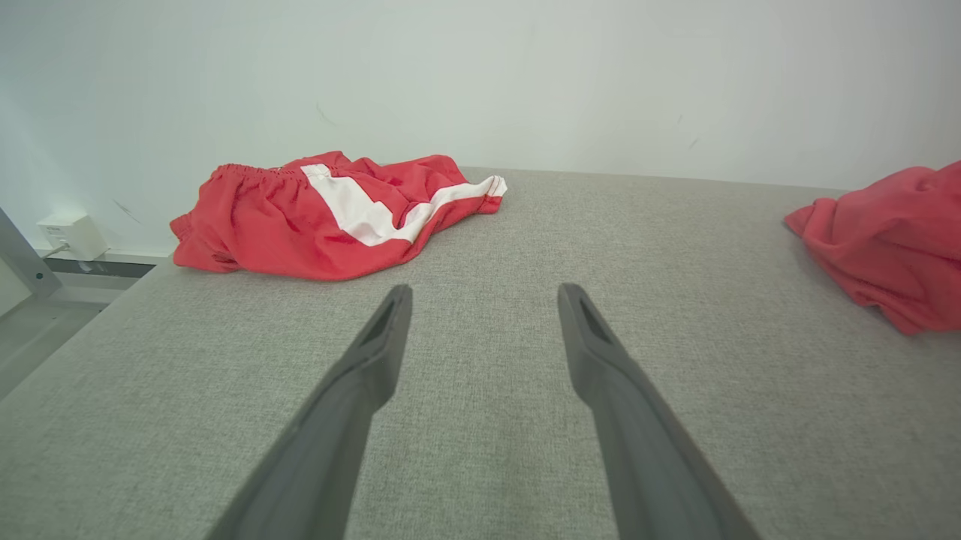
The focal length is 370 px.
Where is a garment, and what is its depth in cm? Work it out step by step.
Pixel: (321, 218)
Edge pixels: (190, 210), (458, 220)
Span in pixels = sqrt((458 - 190)^2 + (220 - 210)^2) = 268 px
Physical span: about 19.1 cm
Distance from the camera = focal length * physical span / span in pixels = 370 * 19.1 / 268 = 26.4 cm
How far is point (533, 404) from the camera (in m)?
0.175
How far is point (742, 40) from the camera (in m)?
0.462
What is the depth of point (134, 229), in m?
0.681
